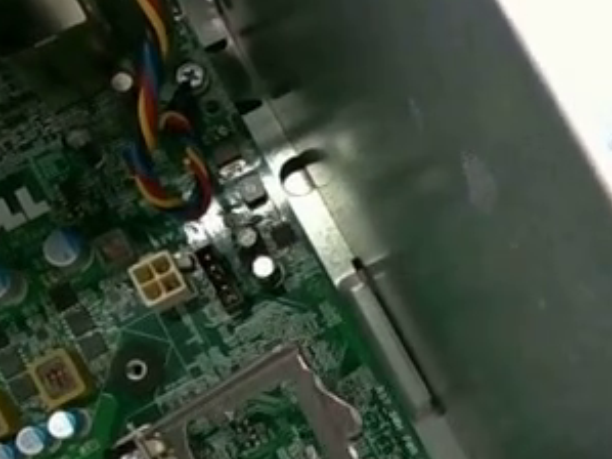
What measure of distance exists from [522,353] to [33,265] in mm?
136

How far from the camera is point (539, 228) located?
71mm

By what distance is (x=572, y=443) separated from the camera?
0.096 metres

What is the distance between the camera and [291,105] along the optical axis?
0.593 ft

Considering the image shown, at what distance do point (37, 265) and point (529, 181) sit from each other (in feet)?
0.509

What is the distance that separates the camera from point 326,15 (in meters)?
0.109

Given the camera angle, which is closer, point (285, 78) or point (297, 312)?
point (285, 78)

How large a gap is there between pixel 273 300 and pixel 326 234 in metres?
0.023

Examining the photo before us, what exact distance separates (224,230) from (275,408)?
0.145ft

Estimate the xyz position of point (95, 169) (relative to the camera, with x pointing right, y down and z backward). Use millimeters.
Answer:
(-49, -14, -204)

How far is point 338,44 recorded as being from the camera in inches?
4.39

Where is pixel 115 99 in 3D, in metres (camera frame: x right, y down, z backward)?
(-0.045, -0.030, -0.207)

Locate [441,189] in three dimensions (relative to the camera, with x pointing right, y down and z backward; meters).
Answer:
(0.016, -0.005, -0.097)

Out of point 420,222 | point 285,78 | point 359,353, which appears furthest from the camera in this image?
point 359,353

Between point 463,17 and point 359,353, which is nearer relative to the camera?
point 463,17

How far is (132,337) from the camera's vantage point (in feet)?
0.642

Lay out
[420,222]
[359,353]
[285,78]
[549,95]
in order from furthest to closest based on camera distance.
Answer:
[359,353] > [285,78] > [420,222] > [549,95]

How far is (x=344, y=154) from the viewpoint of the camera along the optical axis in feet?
0.492

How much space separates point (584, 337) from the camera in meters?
0.073

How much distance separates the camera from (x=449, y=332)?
0.143 metres

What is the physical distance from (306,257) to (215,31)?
0.065 m

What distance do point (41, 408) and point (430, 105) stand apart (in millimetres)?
141

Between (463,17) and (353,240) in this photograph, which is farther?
(353,240)
